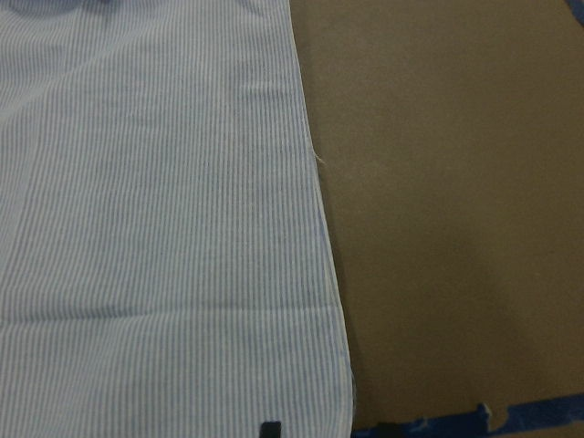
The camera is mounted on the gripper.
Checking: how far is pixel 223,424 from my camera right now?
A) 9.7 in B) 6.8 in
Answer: B)
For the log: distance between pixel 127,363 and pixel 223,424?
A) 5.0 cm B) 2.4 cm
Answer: A)
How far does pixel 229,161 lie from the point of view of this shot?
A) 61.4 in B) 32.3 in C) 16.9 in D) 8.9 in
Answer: D)
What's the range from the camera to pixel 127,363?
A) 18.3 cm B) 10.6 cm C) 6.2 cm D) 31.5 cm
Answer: A)
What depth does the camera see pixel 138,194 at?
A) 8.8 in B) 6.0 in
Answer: A)
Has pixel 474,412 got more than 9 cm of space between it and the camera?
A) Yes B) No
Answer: A)
